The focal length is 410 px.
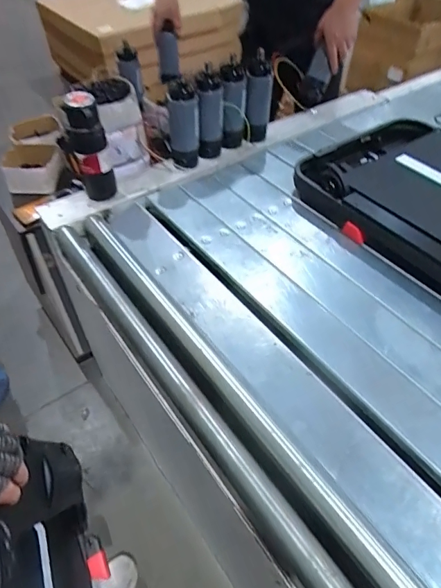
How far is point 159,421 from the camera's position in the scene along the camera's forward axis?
1361mm

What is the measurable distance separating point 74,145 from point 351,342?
2.379ft

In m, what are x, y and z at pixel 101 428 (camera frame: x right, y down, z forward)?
(-0.392, 0.443, 1.360)

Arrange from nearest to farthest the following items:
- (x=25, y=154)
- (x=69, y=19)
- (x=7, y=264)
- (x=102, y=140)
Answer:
1. (x=102, y=140)
2. (x=25, y=154)
3. (x=7, y=264)
4. (x=69, y=19)

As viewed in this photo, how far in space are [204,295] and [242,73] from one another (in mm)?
627

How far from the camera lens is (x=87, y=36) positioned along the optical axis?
7.915ft

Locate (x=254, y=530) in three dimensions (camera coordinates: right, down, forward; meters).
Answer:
(0.052, 0.354, 0.619)

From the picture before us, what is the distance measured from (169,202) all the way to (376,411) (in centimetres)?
65.3

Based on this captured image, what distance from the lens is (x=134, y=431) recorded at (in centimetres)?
136.8

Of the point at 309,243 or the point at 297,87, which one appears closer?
the point at 309,243

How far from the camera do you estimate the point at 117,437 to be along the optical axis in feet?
4.436

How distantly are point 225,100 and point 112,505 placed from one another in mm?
1204

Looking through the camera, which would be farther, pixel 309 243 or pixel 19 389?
pixel 19 389

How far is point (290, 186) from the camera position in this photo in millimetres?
1034

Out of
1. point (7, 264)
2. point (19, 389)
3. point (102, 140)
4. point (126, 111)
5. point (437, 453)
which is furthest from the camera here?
point (7, 264)

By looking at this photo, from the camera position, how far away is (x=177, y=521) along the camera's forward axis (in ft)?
3.955

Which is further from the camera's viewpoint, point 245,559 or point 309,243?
point 245,559

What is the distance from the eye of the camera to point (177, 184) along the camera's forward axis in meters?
1.075

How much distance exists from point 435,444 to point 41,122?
1.264 metres

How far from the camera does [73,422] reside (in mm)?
1352

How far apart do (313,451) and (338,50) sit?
1160mm

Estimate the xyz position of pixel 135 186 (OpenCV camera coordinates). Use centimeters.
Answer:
(-21.8, -27.4, 105.6)

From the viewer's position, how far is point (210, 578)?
42.85 inches
